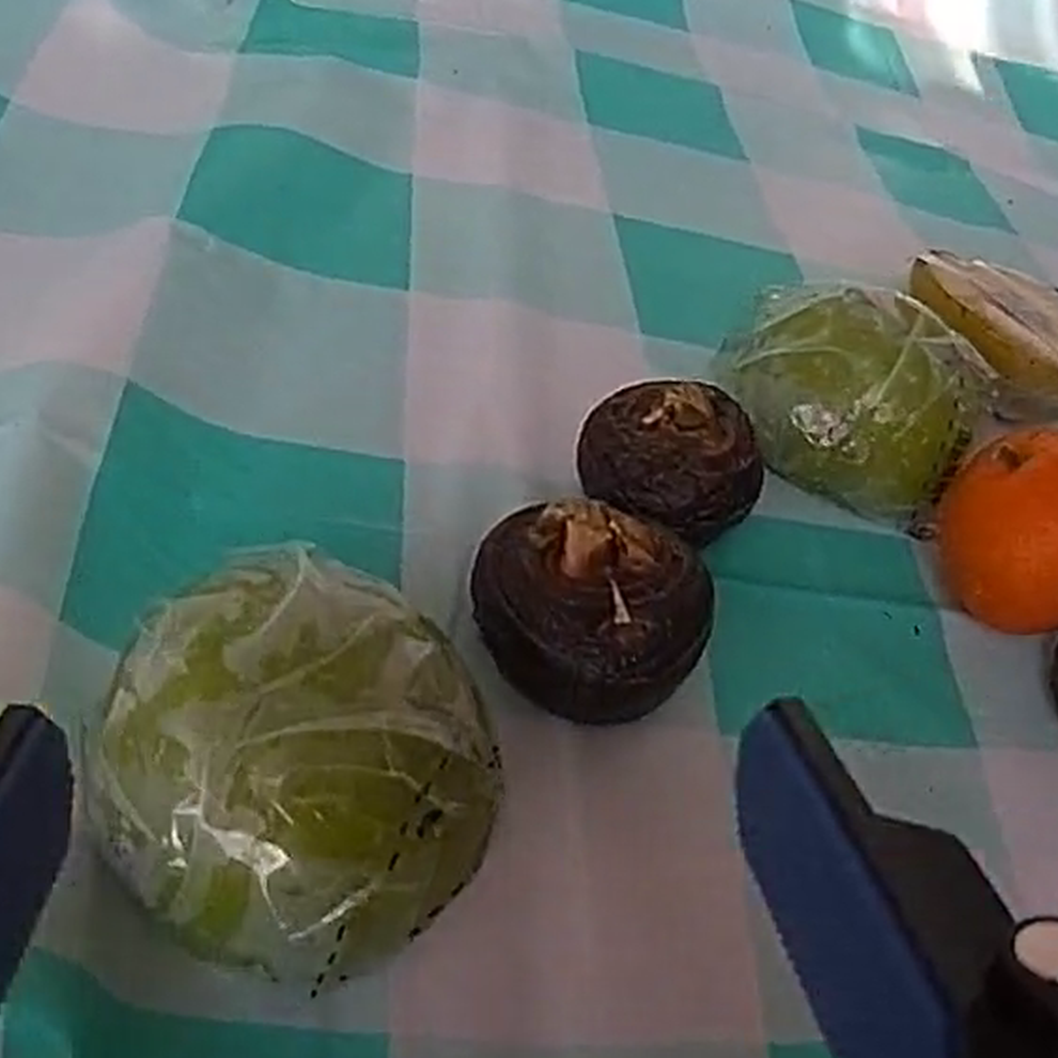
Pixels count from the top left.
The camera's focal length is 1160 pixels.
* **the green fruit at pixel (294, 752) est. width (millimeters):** 55
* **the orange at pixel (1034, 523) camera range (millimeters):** 199
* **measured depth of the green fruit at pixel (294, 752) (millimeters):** 137
